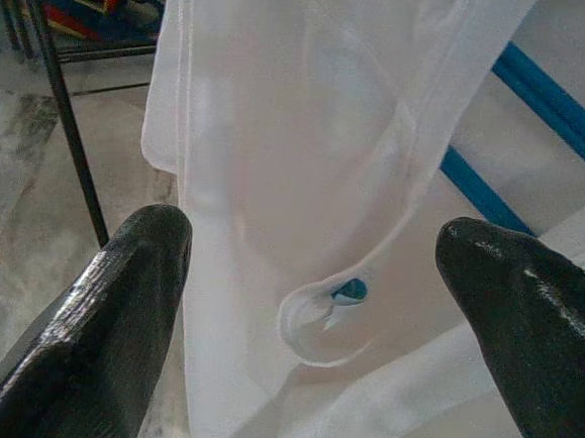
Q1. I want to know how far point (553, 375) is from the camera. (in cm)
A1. approx. 6.6cm

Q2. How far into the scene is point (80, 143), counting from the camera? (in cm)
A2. approx. 58.0cm

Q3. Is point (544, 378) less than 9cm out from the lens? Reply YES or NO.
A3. YES

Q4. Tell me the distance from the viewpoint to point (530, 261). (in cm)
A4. approx. 7.2cm

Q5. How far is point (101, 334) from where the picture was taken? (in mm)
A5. approx. 59mm

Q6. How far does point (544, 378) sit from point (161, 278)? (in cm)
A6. approx. 6.9cm

